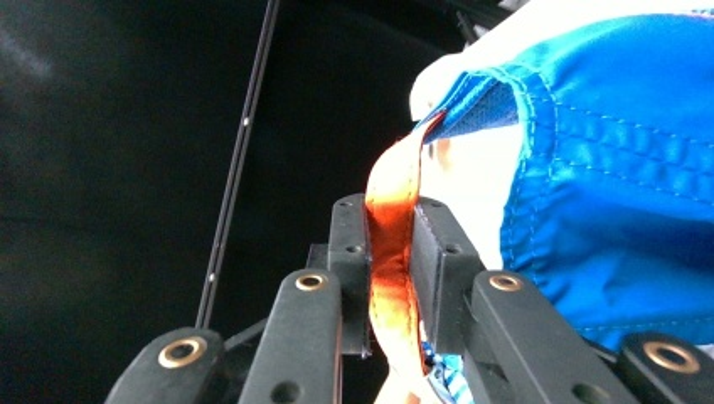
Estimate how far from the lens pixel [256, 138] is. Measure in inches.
49.7
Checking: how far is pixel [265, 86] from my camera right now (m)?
1.266
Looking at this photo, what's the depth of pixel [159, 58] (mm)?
1163
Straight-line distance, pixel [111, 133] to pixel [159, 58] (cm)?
28.2
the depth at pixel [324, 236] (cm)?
133.9
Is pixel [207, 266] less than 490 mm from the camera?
No
